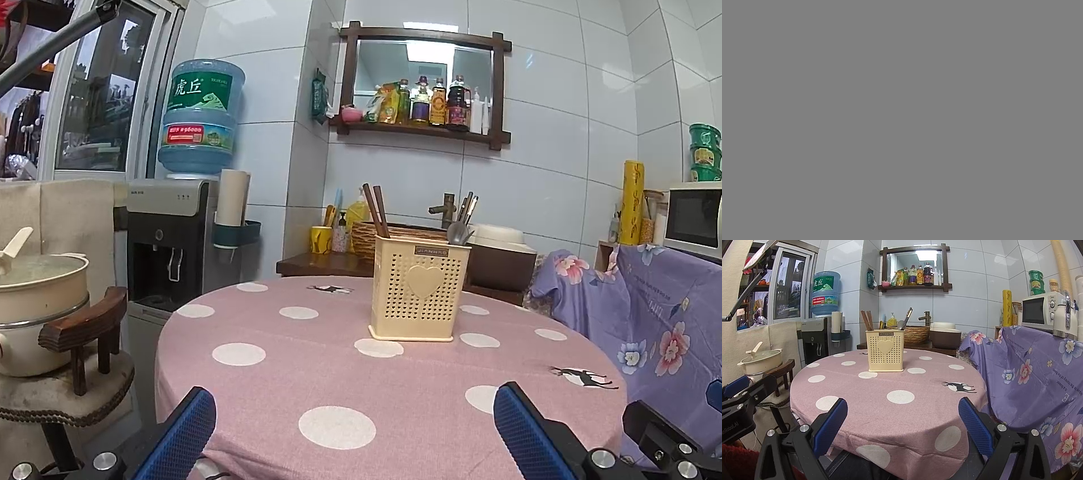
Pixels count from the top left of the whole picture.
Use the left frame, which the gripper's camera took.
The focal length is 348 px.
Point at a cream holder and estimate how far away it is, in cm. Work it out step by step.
Position in the image: (420, 291)
Opposite edges: (372, 287), (460, 294)
Apparent size = √((460 - 372)² + (294 - 287)²) = 88 px
Actual size ≈ 13.9 cm
Distance = focal length × actual size / apparent size = 348 × 13.9 / 88 = 55.0 cm
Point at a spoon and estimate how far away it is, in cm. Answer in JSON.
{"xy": [456, 232], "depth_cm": 54.3}
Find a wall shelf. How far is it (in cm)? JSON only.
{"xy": [422, 130], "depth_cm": 130.8}
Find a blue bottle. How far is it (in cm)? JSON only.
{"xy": [200, 114], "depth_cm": 90.3}
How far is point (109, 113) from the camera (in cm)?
87.4
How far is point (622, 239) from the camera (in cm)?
110.2
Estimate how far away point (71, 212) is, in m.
0.75
